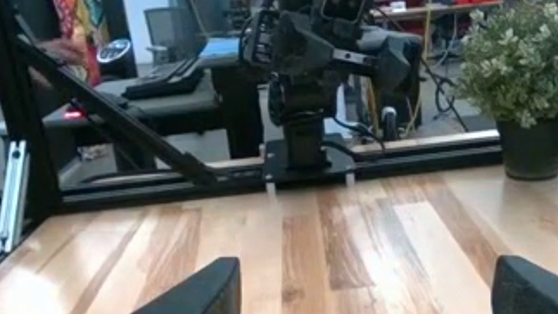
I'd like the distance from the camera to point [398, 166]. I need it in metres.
About 0.714 m.
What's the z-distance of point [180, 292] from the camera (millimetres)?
Roughly 88 mm from the viewpoint.
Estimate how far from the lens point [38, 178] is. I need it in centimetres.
Close to 69.5 cm.
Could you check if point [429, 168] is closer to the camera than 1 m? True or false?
True.
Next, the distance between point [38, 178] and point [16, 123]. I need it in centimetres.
Roughly 7.2 cm in a straight line.
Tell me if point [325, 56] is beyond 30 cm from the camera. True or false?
True.
